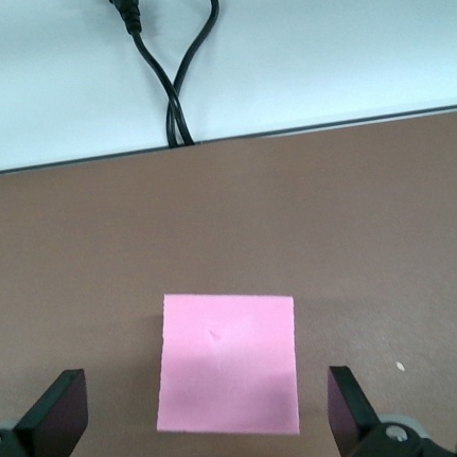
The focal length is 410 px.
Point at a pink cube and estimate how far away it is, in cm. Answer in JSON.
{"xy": [228, 363], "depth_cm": 19.2}
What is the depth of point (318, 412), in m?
0.230
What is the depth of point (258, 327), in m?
0.197
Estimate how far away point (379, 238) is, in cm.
26.0
